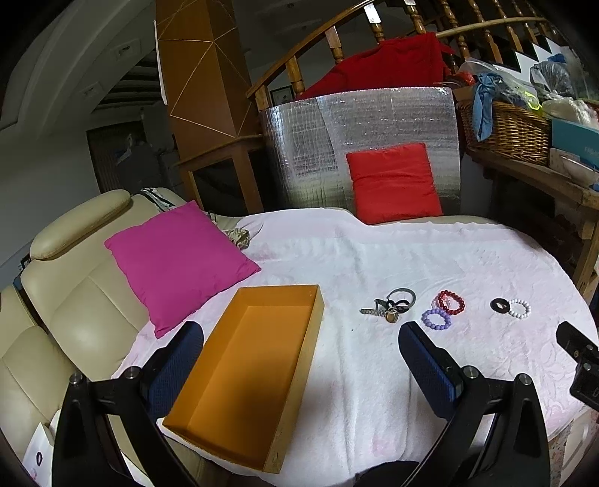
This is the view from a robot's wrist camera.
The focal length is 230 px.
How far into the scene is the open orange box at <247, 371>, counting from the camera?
39.5 centimeters

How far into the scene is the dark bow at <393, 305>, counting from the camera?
44.7 centimeters

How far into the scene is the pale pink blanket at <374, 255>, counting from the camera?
64.7 centimeters

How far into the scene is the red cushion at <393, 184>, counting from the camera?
92.8 centimeters

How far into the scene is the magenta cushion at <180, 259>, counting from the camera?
62.0 centimeters

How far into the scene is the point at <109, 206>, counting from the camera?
65.8 centimeters

